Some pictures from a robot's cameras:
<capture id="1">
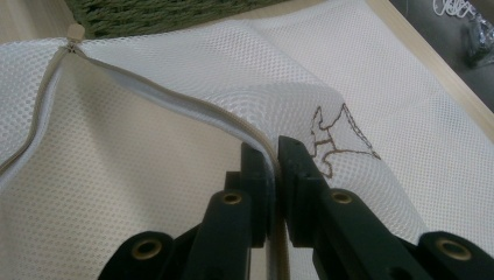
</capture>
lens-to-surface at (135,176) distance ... 200mm
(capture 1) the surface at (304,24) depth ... 328mm
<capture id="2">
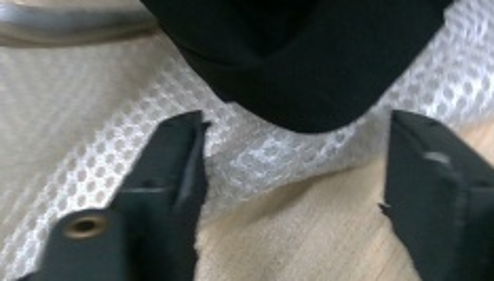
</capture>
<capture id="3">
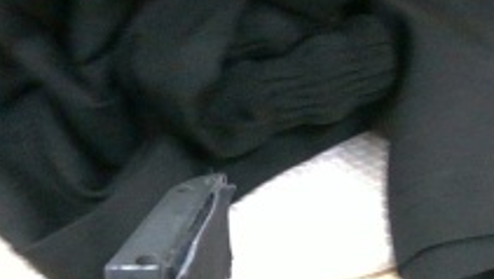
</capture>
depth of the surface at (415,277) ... 149mm
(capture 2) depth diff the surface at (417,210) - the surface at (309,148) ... -29mm
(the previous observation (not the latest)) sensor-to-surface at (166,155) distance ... 80mm
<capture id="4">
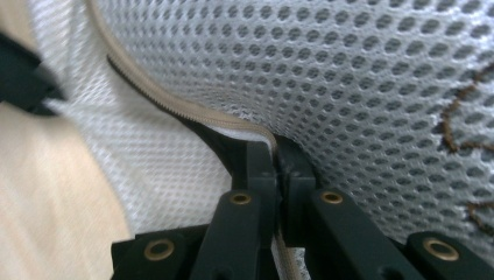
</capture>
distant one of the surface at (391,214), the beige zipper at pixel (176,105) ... The beige zipper at pixel (176,105)
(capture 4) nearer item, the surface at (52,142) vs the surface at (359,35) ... The surface at (359,35)
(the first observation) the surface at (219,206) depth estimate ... 68mm
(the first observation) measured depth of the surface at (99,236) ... 178mm
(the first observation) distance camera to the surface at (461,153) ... 297mm
